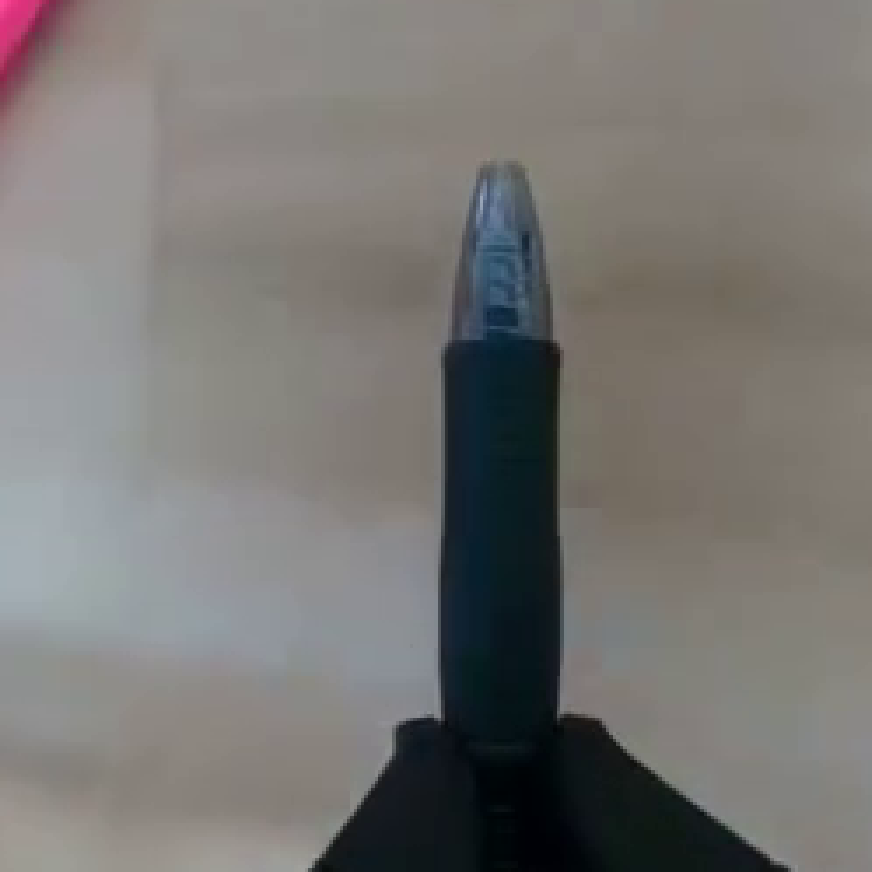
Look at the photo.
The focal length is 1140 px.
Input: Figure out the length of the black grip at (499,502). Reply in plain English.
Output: 1.4 inches end to end.
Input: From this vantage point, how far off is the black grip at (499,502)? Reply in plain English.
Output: Depth: 3.8 inches.
